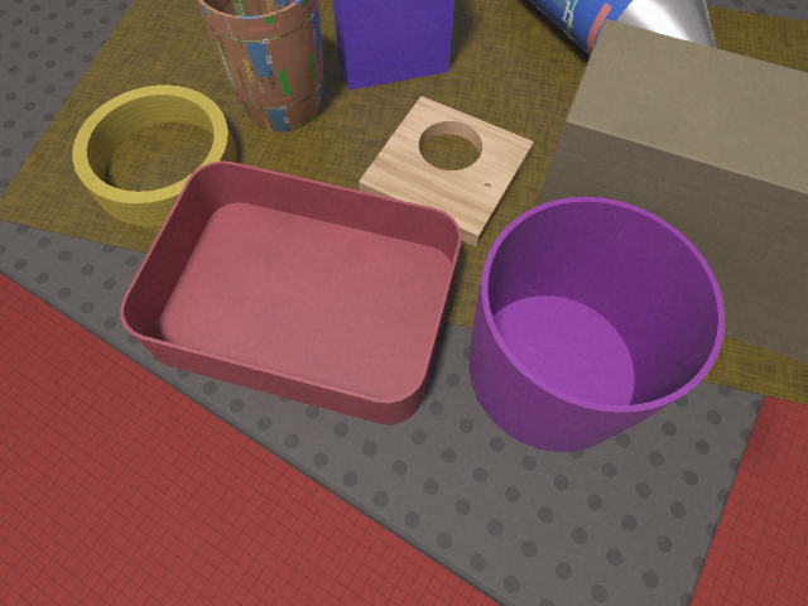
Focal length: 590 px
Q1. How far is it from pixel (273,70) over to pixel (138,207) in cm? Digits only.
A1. 11.1

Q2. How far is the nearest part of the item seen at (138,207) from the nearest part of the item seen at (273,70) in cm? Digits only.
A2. 1.4

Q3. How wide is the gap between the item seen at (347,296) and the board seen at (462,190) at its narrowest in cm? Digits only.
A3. 1.2

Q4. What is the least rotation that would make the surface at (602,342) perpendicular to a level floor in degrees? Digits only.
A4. 90

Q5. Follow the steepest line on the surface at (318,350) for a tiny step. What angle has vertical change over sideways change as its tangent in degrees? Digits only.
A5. 0

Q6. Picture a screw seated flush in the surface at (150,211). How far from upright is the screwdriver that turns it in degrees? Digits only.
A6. 90

